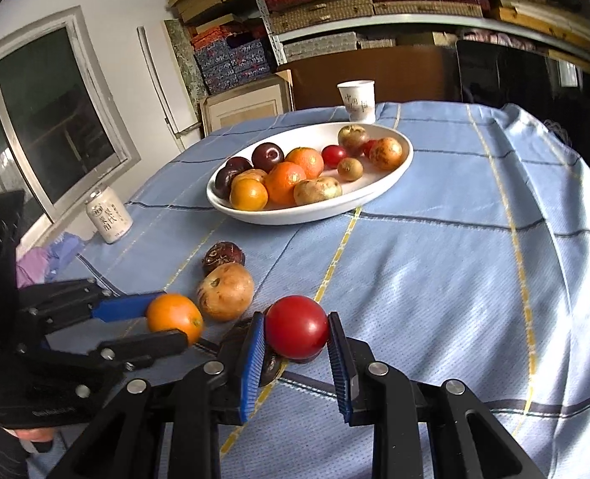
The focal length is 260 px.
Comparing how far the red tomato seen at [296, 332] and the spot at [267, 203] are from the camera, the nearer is the red tomato seen at [296, 332].
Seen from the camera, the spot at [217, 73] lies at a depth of 141 cm.
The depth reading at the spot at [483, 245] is 18 cm.
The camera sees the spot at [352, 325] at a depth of 16 cm.
